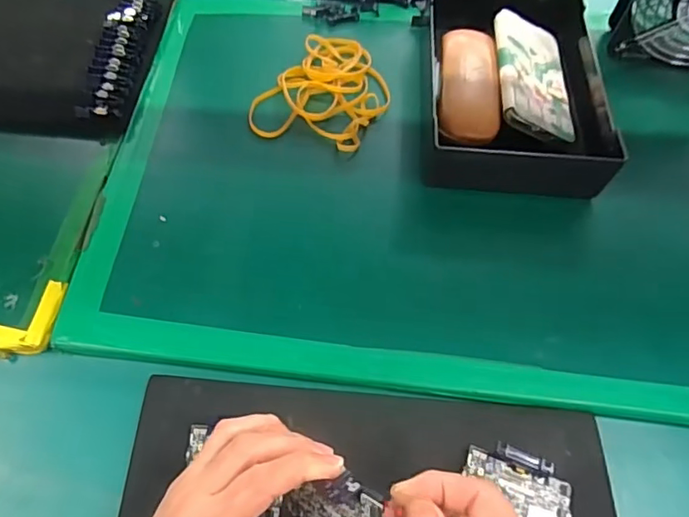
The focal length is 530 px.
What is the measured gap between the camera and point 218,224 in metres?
0.486

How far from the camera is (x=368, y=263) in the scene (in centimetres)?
47.7

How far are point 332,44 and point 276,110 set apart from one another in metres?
0.116

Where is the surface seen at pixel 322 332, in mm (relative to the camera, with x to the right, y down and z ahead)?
(-21, 62, 446)

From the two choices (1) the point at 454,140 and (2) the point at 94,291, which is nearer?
(2) the point at 94,291

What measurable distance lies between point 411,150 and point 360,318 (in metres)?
0.194

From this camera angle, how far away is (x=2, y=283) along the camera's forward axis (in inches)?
17.02

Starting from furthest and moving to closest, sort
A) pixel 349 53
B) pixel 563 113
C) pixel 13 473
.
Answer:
pixel 349 53
pixel 563 113
pixel 13 473

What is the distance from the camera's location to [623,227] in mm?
531

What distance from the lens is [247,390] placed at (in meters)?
0.416

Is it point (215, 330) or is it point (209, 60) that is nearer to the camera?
point (215, 330)

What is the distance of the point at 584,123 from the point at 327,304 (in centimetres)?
33.2

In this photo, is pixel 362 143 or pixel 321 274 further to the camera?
pixel 362 143

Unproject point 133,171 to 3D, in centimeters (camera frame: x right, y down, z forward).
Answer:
(-21.3, -8.8, 50.4)

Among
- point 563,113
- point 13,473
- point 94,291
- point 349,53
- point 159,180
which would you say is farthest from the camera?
point 349,53

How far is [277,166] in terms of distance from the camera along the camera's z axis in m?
0.526

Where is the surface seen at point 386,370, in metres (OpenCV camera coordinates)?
(0.032, 0.090, 0.440)

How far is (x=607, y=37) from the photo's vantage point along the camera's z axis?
637 millimetres

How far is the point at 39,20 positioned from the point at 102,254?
0.378 m

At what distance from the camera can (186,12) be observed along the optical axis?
2.076 ft

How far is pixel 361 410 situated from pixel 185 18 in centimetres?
50.7

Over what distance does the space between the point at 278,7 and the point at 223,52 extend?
10.5 cm

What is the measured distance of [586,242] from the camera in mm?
515
